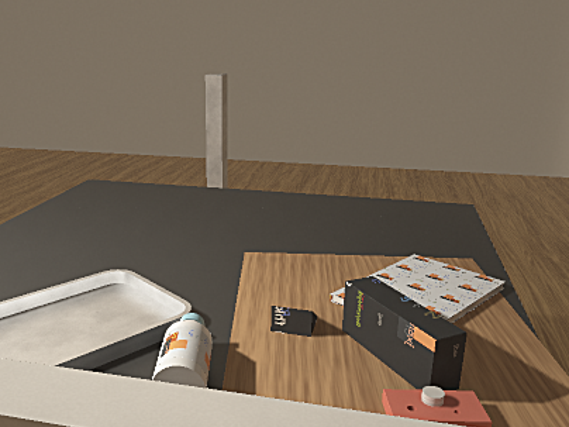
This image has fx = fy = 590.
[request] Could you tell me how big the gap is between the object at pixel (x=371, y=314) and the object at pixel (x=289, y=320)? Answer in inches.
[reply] 1.4
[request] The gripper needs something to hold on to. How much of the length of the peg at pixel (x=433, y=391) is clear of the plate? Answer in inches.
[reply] 0.4
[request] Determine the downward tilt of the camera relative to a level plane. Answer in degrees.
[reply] 17
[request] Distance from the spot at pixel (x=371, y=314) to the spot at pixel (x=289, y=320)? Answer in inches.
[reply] 4.0
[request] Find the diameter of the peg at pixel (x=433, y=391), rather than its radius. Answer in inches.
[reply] 0.8
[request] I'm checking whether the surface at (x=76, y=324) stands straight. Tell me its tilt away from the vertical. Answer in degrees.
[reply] 90
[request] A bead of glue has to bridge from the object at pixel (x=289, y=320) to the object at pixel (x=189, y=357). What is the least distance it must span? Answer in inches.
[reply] 3.4
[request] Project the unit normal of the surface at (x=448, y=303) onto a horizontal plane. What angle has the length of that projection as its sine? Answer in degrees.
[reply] 0
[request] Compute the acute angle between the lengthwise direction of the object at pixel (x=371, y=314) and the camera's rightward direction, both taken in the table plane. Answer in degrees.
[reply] 61
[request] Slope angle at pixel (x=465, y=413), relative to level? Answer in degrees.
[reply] 1
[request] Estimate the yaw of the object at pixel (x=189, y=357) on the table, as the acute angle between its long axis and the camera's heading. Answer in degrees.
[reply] 3
